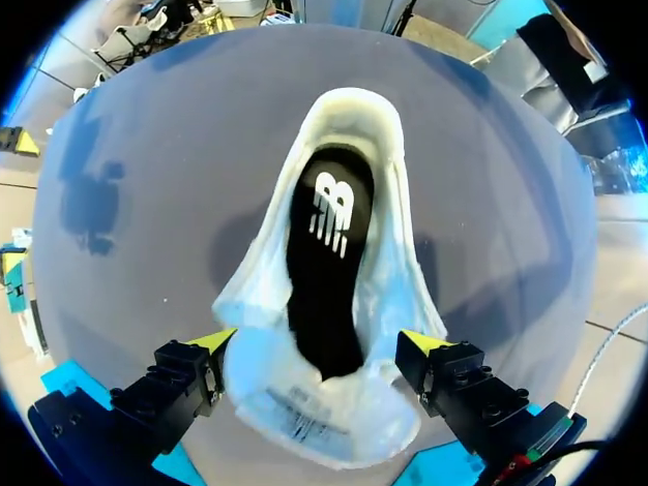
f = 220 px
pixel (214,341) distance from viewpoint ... 3 inches.
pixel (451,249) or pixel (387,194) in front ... Pixel (387,194).
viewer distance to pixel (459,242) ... 8 inches.
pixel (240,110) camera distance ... 8 inches.
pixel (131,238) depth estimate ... 7 inches.
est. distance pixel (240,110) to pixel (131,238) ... 8 inches.
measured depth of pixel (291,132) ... 8 inches.
